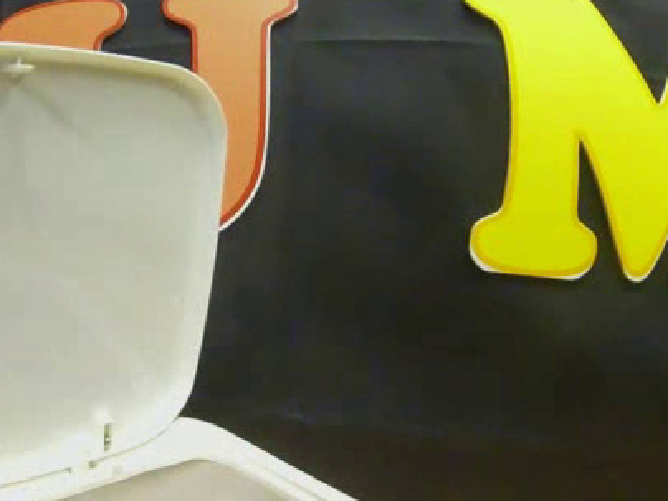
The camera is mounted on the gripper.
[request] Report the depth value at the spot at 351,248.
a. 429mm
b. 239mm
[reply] a.
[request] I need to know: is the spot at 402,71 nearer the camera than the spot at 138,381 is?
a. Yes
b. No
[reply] b.
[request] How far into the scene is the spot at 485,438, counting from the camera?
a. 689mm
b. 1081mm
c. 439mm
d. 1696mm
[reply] c.
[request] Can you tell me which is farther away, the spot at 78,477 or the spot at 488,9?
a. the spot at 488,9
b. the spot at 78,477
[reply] a.
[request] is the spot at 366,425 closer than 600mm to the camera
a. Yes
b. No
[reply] a.
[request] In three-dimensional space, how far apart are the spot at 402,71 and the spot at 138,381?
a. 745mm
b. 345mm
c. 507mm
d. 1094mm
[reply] b.
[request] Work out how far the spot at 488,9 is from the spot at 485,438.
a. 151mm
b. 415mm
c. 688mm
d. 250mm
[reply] b.
